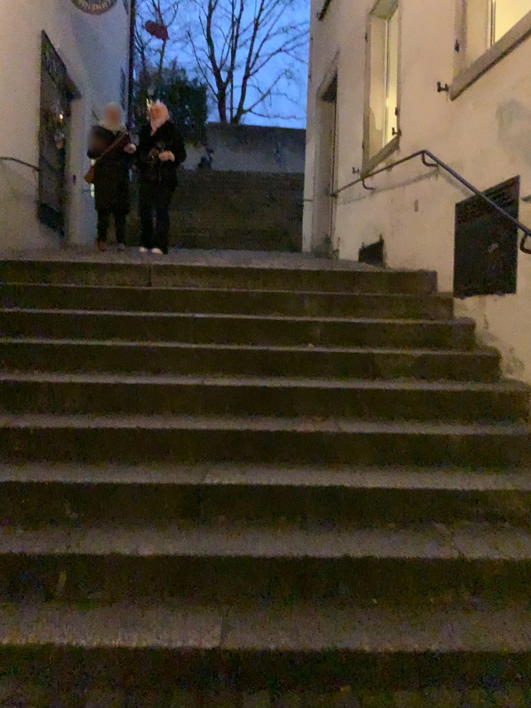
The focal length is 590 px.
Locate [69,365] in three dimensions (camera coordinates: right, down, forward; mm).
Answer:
(-1080, 104, 3266)

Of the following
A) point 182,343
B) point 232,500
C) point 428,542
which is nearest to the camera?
point 428,542

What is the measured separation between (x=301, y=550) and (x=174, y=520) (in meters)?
0.52

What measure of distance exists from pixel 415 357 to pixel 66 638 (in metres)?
2.35

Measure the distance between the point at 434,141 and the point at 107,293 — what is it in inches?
101

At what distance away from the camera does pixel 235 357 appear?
3.35 meters

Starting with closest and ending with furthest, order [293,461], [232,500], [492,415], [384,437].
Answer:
[232,500] → [293,461] → [384,437] → [492,415]

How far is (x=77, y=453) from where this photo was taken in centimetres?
266

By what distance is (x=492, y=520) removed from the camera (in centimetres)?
238

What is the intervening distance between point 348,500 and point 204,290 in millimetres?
1956

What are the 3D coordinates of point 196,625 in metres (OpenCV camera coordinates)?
(-0.22, 0.91, 1.93)

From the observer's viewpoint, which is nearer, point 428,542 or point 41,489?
point 428,542

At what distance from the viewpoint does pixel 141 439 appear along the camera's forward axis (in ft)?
8.96

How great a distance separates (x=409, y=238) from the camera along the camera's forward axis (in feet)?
15.4

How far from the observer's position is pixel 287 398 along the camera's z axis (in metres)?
3.07

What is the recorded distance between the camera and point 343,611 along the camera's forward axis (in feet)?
6.59

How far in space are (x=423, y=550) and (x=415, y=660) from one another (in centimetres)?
45

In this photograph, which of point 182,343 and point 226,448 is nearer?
point 226,448

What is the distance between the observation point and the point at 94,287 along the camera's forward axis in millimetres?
3947

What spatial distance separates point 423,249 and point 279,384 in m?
1.92

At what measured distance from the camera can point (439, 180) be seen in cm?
412

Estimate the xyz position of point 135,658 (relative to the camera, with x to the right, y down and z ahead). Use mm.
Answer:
(-398, 964, 1824)

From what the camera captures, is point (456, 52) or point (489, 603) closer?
point (489, 603)
